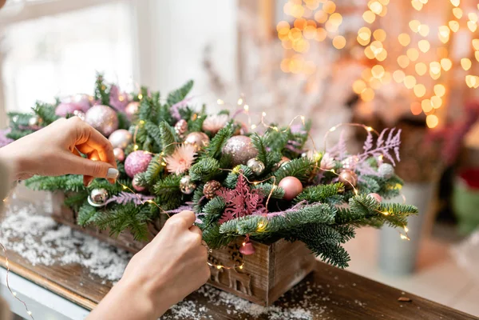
| the pink christmas ball at (102, 119)/the red snowflake ornament at (241, 201) farther from lens | pink christmas ball |
| the glitter ornament at (239, 150) camera distance (m) | 1.31 |
| estimated depth of the wooden box at (235, 279) (m) | 1.29 |
| the glitter ornament at (239, 150) to the pink christmas ball at (102, 119) straight line (m) | 0.29 |
| the surface at (195, 128) camera distance (m) | 1.40 |
| viewer distance to the fir branch at (319, 193) (m) | 1.24 |
| point-to-point distance the red snowflake ornament at (241, 201)–the surface at (44, 140) (m) | 0.32 |
| measured depth of the surface at (44, 140) (m) | 1.23 |
